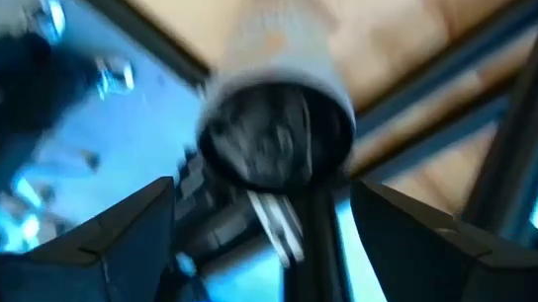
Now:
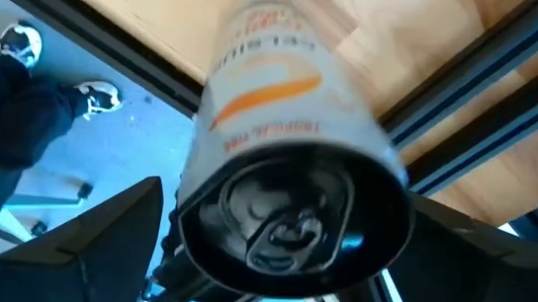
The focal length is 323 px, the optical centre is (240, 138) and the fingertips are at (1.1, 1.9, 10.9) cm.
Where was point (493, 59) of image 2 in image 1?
[454, 61]
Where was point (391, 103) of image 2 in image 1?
[368, 93]
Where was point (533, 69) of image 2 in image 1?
[489, 75]
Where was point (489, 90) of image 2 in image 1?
[451, 90]
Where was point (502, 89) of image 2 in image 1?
[463, 90]
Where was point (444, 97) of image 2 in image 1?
[412, 92]
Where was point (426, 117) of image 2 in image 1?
[398, 109]
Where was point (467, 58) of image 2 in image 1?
[433, 60]
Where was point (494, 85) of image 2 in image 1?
[456, 85]
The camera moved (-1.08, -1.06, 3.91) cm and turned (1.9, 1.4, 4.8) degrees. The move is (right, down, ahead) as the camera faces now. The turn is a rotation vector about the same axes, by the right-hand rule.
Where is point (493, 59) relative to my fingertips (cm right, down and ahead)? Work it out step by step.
Same point in image 1: (454, 61)
Lens distortion: small
Corrected for the turn = (454, 61) rotated by (-1.9, -1.4, -4.8) degrees = (435, 56)
Shift in x = 435 − 493 = -58 px
Pixels from centre = 435 − 240 = 195 px
Depth = (focal length × move right − pixels from centre × move ahead) / shift = (323 × (-1.08) − 195 × 3.91) / (-58) = (-348.84 − 762.45) / (-58) = -1111.29 / (-58) = 19.2 cm
Right of the camera ≈ 15.3 cm
Down from the camera ≈ -4.7 cm
Offset = (right, down, depth) − fingertips = (15.3, -4.7, 19.2) − (1.1, 1.9, 10.9) = (14.2, -6.6, 8.3) cm
Between the fingers? no
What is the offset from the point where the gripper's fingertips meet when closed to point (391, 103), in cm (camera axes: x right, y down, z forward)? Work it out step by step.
Same point in image 1: (368, 93)
Lens distortion: small
Corrected for the turn = (368, 93) rotated by (-1.9, -1.4, -4.8) degrees = (355, 94)
Shift in x = 355 − 391 = -36 px
Pixels from centre = 355 − 240 = 115 px
Depth = (focal length × move right − pixels from centre × move ahead) / shift = (323 × (-1.08) − 115 × 3.91) / (-36) = (-348.84 − 449.65) / (-36) = -798.49 / (-36) = 22.2 cm
Right of the camera ≈ 10.5 cm
Down from the camera ≈ -2.5 cm
Offset = (right, down, depth) − fingertips = (10.5, -2.5, 22.2) − (1.1, 1.9, 10.9) = (9.4, -4.4, 11.3) cm
Between the fingers? no
